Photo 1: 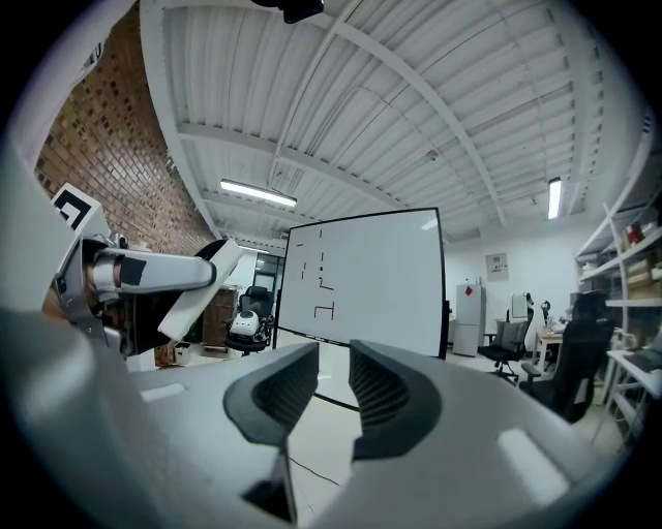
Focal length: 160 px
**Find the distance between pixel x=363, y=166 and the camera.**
6.9 ft.

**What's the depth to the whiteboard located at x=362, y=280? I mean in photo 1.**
3.3 ft.

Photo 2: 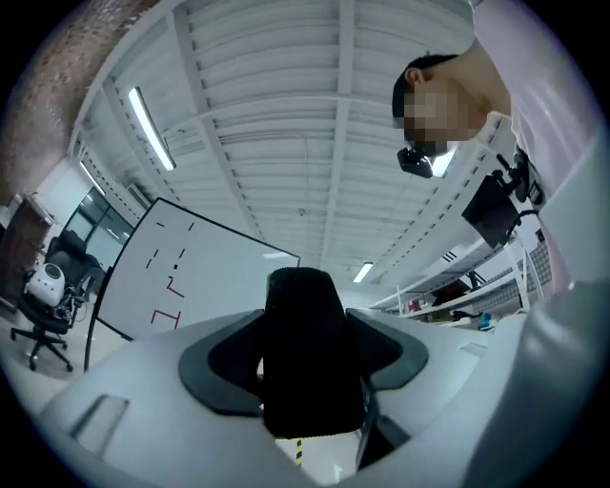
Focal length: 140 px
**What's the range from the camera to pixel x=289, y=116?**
4.2 ft.

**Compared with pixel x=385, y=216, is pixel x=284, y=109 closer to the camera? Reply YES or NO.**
YES.

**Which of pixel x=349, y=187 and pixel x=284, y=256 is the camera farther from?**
Pixel x=349, y=187.

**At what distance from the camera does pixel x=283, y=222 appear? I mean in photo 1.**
13.2 ft.

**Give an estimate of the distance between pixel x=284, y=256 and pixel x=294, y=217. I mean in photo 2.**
5.5 ft.

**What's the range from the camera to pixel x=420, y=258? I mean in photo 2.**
8.9 ft.

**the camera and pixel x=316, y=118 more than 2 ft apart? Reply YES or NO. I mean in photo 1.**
YES.

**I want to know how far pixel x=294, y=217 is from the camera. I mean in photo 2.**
9.0 ft.

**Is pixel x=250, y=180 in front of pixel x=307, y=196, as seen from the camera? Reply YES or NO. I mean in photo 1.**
YES.

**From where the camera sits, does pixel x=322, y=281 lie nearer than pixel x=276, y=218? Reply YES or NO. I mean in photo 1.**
YES.

